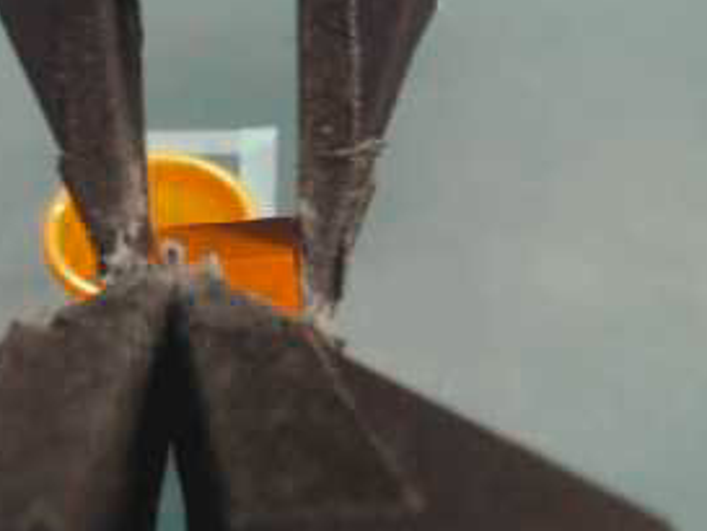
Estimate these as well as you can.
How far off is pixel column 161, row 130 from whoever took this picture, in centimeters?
I'd say 47.4 centimeters.
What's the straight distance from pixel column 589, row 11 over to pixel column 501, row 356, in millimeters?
My estimate is 158 millimeters.
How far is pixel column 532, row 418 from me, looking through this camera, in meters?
0.394 meters.
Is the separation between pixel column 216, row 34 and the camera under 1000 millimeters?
Yes
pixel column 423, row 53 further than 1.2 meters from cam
No
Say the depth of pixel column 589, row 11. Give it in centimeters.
The camera is 52.5 centimeters from pixel column 589, row 11.
